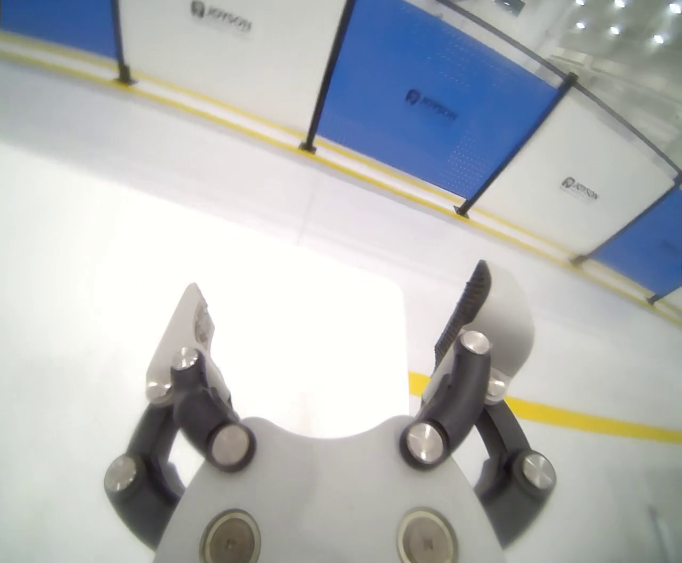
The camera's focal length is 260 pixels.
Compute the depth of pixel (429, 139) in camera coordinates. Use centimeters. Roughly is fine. 187 centimeters
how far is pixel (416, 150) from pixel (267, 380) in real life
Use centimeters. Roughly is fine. 208 centimeters
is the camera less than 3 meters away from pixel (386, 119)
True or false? true
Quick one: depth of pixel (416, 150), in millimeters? 1946 millimeters
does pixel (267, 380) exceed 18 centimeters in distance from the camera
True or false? true
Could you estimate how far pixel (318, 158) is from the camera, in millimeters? 1918 millimeters
